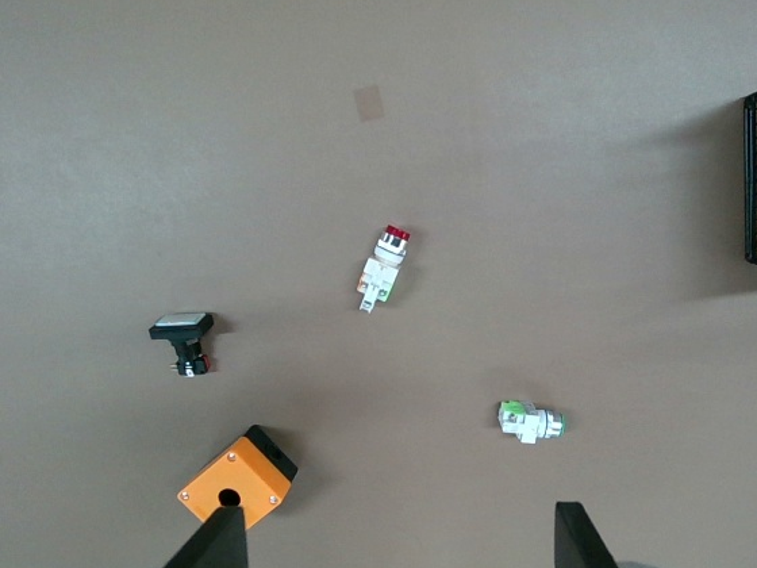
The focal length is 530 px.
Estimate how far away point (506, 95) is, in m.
0.48
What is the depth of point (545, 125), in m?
0.49
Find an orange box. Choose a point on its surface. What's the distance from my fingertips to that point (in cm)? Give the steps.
Where the fingertips would meet: pixel (403, 516), depth: about 16.4 cm
Orange box: pixel (250, 478), depth: about 49.9 cm
Ahead = object depth - fingertip depth = 49.9 - 16.4 = 33.5 cm
Right of the fingertips: about -16.8 cm
Down from the fingertips: about 9.0 cm
Straight-line distance = sqrt(ahead^2 + right^2 + down^2) = sqrt(33.5^2 + (-16.8)^2 + 9.0^2) = 38.5 cm
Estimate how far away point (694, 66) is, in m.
0.47
